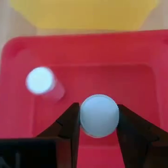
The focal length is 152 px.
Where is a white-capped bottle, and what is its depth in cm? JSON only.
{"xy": [99, 115], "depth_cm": 9.6}
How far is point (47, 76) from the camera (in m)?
0.147
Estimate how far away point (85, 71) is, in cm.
21.1
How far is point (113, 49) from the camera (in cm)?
17.5
